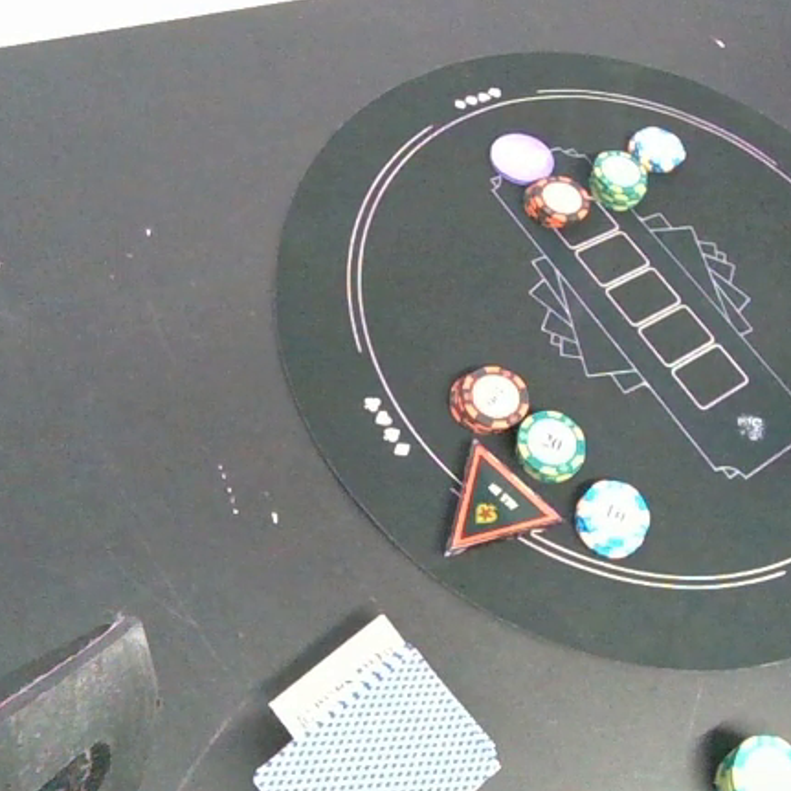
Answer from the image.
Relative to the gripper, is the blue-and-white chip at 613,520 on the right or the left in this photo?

right

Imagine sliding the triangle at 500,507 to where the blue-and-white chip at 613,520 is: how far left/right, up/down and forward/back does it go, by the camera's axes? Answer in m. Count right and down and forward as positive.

(+0.064, +0.008, +0.008)

